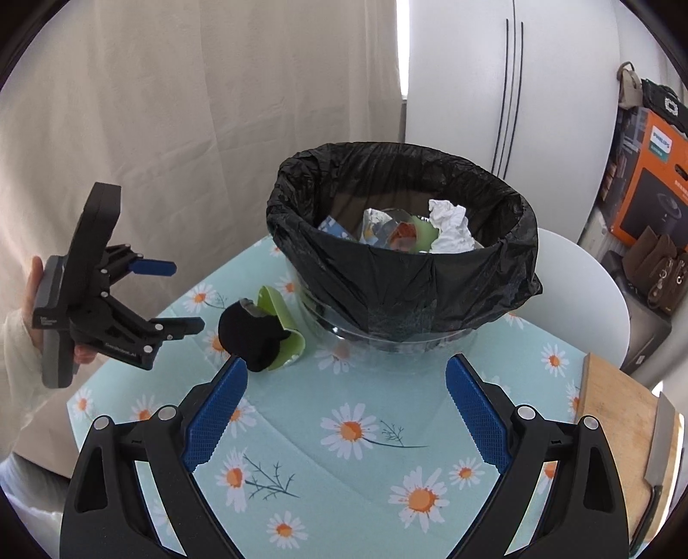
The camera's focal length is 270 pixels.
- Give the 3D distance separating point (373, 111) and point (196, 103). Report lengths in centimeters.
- Point (196, 103) lies at a distance from point (373, 111) of about 72.3 centimetres.
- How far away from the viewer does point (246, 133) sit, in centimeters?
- The estimated depth of point (246, 133) from the camera is 54.7 centimetres.
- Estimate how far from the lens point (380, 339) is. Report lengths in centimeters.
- From the lens, point (380, 339) is about 21.1 centimetres away.
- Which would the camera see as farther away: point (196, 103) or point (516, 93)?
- Measured from the camera, the farther of point (196, 103) and point (516, 93) is point (516, 93).
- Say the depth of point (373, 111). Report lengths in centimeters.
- The distance from the camera to point (373, 111) is 89.1 centimetres.
